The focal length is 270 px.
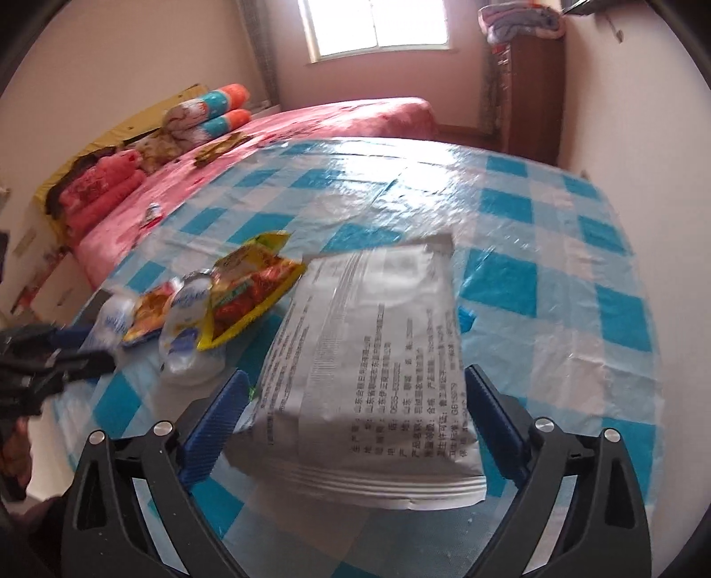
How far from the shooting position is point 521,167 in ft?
0.970

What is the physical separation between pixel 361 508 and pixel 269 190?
34.5cm

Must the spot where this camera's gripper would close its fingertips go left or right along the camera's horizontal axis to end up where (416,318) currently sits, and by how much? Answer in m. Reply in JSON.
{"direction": "right", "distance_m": 0.022}

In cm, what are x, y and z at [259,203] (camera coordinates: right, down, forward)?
(-12.0, -11.0, 30.4)

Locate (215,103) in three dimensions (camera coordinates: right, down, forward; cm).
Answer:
(-109.4, -146.2, 150.5)

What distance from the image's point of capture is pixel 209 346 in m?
0.149

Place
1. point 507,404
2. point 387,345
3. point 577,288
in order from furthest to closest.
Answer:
point 577,288 → point 387,345 → point 507,404

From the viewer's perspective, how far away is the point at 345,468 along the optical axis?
7.5 cm

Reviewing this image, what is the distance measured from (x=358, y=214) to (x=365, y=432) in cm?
21.1

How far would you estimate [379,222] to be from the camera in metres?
0.238

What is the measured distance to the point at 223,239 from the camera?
26.3cm

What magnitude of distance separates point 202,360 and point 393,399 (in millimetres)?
125

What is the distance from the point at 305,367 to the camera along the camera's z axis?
9.8 cm

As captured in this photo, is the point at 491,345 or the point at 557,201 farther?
the point at 557,201

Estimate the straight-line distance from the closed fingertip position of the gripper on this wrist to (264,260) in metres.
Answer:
0.105

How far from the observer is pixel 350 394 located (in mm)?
87

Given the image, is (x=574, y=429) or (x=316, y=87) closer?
(x=574, y=429)

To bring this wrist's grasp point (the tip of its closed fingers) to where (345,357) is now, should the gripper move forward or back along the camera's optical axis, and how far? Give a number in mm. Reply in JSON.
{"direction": "back", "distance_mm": 30}

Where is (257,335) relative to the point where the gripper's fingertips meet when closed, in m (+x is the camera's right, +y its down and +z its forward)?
(-0.069, -0.009, 0.045)

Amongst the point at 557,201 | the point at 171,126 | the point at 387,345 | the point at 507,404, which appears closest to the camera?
the point at 507,404

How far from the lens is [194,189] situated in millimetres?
784

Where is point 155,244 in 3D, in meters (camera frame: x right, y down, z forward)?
(-0.273, -0.067, 0.292)

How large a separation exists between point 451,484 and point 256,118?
283.3 cm

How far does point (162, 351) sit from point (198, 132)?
215.2cm

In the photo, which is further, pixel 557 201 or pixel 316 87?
pixel 316 87

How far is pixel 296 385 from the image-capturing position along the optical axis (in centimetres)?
9.3

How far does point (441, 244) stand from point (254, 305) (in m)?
0.118
